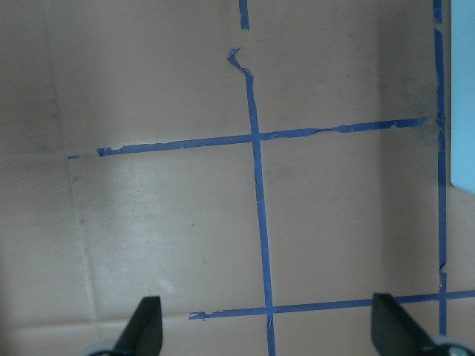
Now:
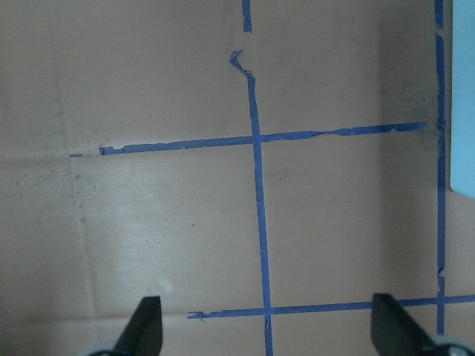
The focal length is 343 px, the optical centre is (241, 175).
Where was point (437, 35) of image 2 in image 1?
[435, 29]
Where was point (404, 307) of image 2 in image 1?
[406, 305]
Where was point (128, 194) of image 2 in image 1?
[127, 195]
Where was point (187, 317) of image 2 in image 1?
[188, 317]
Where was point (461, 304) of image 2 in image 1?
[463, 300]
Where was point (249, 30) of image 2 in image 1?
[247, 28]
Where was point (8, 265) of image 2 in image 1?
[7, 268]
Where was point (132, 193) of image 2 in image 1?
[131, 194]
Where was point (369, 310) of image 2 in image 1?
[369, 309]
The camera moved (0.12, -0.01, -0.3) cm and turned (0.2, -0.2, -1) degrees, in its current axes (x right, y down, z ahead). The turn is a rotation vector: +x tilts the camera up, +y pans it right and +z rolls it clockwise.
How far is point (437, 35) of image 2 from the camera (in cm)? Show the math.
Same point in image 1: (435, 29)
Lens distortion: small
Corrected for the turn = (435, 29) rotated by (-0.2, 0.2, 1) degrees = (439, 34)
Parallax in x = 439 - 437 = 2 px, too small to triangulate
Estimated depth ≈ 42.7 cm
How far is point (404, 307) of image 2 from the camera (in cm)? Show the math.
Same point in image 1: (406, 305)
Lens distortion: small
Corrected for the turn = (406, 305) rotated by (-0.2, 0.2, 1) degrees = (405, 309)
Parallax in y = 309 - 307 = 2 px, too small to triangulate
Estimated depth ≈ 47.8 cm
